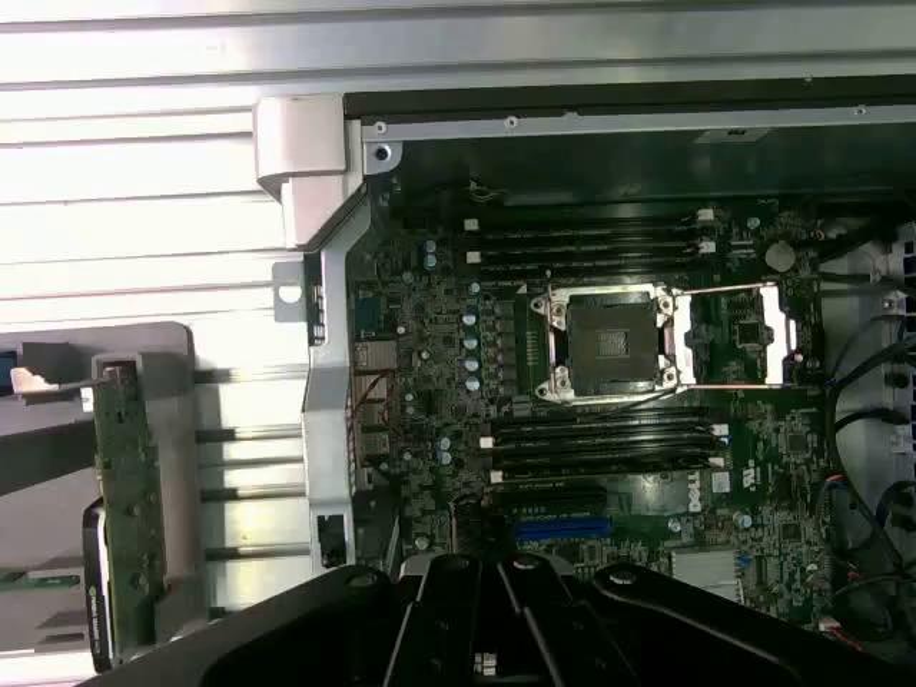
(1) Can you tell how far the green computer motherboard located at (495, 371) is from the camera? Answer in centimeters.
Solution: Approx. 36 centimeters
